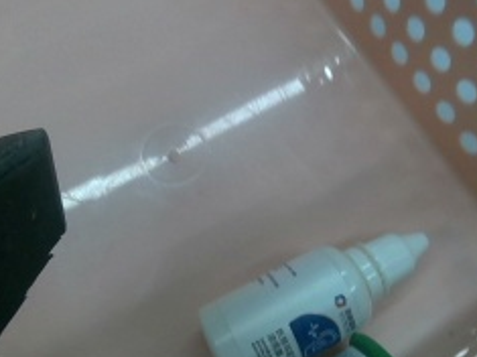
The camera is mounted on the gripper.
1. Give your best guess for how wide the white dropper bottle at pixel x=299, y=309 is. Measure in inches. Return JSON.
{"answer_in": 1.2}
